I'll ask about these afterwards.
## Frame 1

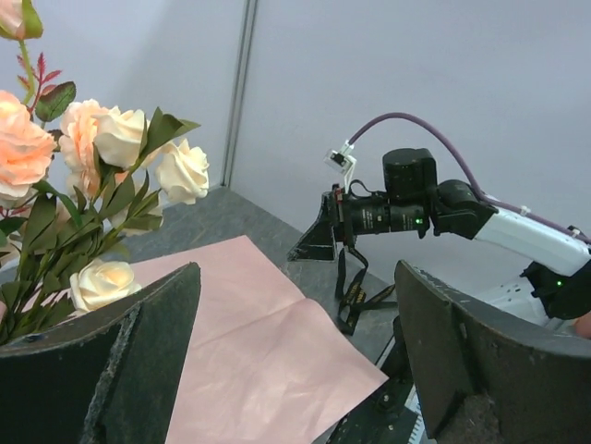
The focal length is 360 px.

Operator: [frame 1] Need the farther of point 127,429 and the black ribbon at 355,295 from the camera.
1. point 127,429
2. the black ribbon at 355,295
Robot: 2
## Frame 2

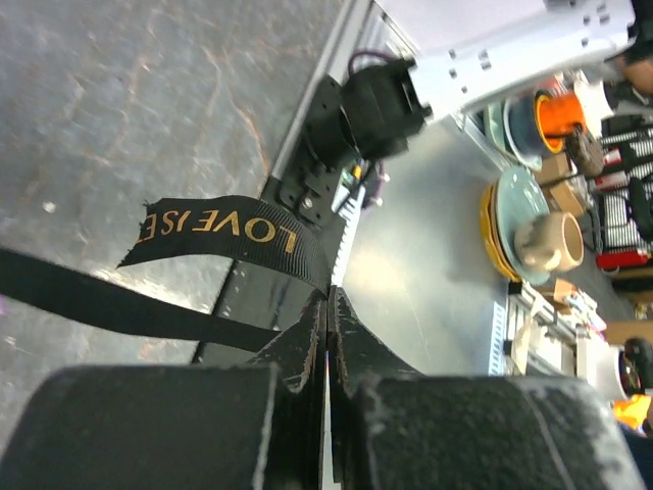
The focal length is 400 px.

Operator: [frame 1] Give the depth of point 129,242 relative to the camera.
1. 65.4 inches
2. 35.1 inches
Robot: 2
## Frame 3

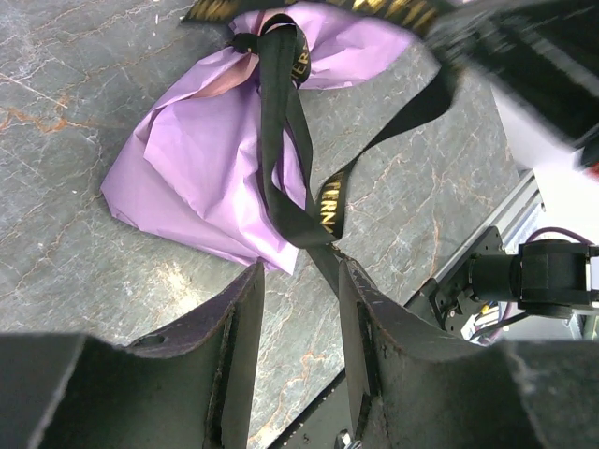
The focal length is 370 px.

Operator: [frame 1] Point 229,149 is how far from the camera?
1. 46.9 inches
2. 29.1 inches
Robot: 1
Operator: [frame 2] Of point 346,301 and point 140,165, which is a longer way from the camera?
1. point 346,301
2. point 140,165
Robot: 2
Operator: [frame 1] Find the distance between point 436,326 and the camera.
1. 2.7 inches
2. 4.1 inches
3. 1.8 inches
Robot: 2
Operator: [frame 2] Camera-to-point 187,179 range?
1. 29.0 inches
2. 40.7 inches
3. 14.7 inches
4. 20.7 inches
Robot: 3
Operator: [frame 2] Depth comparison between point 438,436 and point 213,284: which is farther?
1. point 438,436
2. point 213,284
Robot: 2
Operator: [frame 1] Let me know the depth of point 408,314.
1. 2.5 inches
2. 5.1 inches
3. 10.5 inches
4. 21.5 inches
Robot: 2
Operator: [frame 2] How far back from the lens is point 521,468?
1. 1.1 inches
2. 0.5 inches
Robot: 1
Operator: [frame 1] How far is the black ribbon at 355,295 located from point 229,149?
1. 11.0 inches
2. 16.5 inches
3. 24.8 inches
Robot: 3
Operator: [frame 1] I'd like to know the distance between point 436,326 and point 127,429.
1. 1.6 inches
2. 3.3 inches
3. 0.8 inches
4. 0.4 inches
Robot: 2
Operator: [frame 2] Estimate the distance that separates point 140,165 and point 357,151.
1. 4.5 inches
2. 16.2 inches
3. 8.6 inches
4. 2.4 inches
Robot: 3
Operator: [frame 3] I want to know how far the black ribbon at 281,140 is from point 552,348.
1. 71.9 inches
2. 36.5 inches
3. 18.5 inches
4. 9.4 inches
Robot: 4
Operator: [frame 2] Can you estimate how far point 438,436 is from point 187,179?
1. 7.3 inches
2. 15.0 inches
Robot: 2
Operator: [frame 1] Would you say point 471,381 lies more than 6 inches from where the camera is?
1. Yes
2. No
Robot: 2
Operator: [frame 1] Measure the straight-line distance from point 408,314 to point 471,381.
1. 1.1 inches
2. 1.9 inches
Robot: 2
